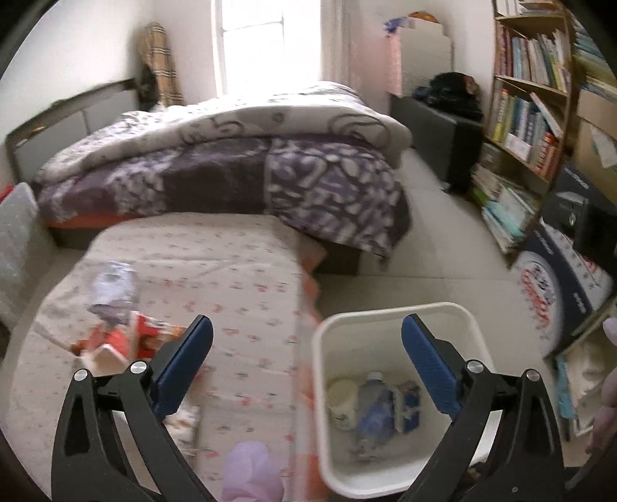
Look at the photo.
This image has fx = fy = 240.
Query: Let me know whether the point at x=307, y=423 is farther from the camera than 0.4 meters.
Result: Nope
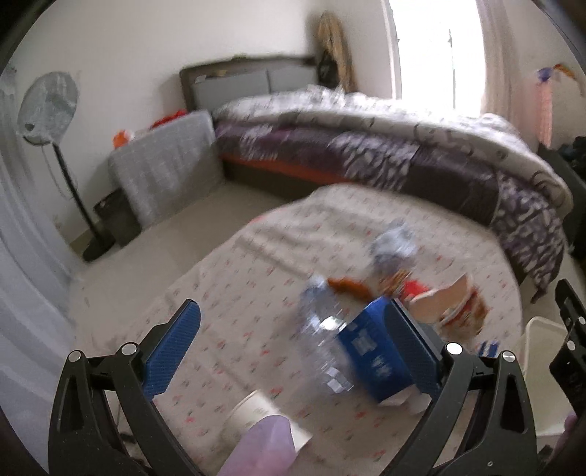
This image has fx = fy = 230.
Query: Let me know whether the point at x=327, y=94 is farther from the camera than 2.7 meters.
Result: Nope
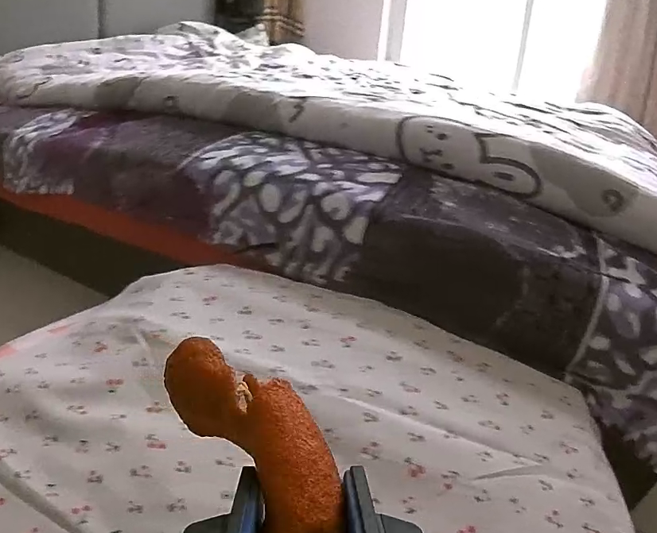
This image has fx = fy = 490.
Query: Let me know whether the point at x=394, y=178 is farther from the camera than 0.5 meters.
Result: Yep
